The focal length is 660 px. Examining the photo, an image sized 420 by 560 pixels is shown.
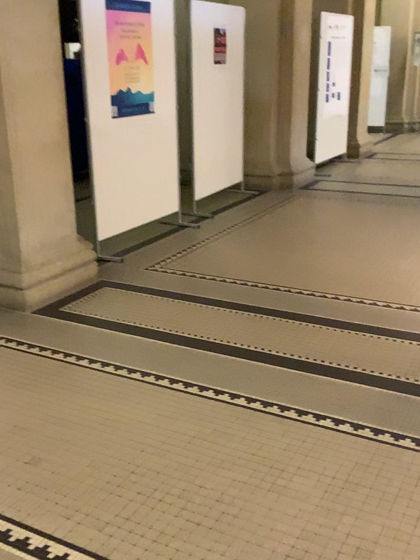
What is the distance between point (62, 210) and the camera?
4.29 m

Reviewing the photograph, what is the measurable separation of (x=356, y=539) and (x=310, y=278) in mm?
2576

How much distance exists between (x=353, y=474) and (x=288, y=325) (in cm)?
141

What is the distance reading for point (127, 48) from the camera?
4.95 m

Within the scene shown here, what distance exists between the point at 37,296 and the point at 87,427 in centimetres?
157

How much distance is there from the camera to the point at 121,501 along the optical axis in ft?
7.44

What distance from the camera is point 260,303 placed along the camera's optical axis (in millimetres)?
4092

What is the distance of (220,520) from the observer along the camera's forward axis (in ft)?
7.13

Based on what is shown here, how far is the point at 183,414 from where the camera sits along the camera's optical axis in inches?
112

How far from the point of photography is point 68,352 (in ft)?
11.3

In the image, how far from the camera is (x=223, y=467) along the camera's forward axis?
2.46m

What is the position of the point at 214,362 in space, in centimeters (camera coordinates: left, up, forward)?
(-2, -41, 333)

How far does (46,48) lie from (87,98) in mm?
835

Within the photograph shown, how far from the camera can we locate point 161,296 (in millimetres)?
4271

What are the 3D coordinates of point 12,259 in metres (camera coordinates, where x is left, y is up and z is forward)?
(1.22, 0.13, 4.05)

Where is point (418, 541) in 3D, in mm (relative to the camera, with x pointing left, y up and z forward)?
(-646, -810, 2060)

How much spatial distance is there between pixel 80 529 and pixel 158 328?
1.73 metres
